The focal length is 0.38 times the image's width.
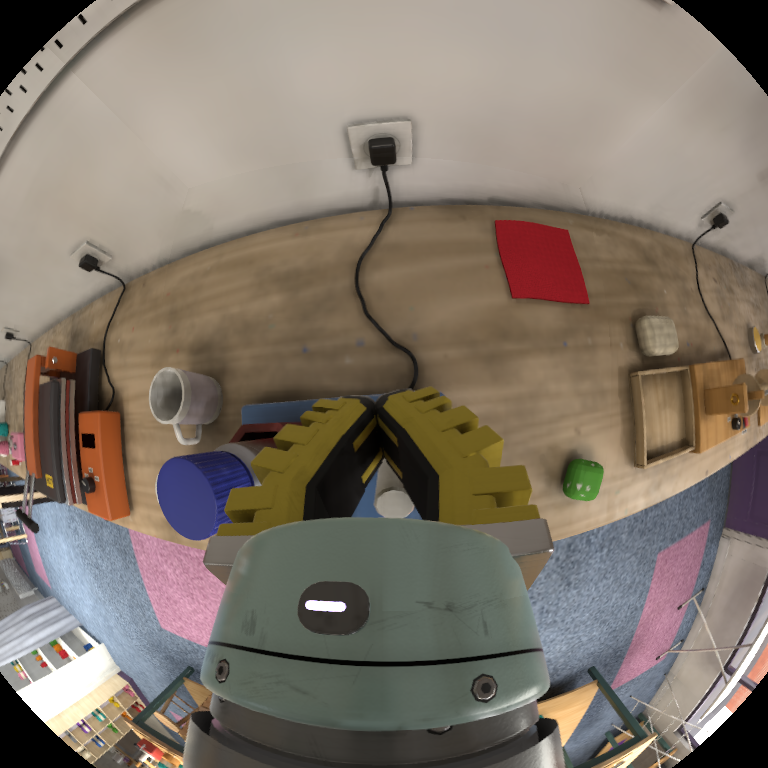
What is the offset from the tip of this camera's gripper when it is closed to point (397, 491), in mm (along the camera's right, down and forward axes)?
(8, 28, 11)

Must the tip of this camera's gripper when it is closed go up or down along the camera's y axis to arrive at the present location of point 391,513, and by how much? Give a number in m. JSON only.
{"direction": "down", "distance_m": 0.041}

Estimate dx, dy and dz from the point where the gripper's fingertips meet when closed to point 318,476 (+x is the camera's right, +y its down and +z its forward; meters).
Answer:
(-0.017, 0.005, -0.036)

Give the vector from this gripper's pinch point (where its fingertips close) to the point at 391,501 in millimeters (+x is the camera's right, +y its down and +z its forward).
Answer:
(5, 34, 13)

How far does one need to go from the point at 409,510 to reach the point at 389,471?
23 millimetres

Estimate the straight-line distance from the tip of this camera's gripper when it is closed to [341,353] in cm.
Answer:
30.3

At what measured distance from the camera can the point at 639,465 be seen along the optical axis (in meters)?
0.333

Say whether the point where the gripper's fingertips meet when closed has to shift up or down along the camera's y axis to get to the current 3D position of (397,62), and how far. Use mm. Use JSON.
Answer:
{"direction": "up", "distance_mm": 374}

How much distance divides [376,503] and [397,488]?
0.013m

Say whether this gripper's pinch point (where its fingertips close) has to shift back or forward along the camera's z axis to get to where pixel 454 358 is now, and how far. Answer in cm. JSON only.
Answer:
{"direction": "forward", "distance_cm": 27.7}

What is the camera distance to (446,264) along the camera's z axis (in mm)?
411

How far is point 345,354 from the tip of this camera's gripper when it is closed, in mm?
301

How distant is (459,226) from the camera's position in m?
0.418

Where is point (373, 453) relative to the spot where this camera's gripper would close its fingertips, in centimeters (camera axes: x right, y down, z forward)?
(-0.3, 0.6, -0.3)

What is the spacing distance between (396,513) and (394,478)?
0.057 ft

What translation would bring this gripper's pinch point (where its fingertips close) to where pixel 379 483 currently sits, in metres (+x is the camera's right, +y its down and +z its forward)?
(-0.001, 0.028, 0.022)

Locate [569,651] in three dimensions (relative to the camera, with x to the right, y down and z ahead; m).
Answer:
(1.159, 1.672, 0.973)

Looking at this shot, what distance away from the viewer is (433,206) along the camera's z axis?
426 mm

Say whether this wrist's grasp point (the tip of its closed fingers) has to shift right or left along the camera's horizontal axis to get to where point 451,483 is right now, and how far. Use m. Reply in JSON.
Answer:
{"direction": "right", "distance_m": 0.019}

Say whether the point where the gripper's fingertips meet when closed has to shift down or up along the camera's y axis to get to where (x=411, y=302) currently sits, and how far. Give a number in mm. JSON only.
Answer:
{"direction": "up", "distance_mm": 140}
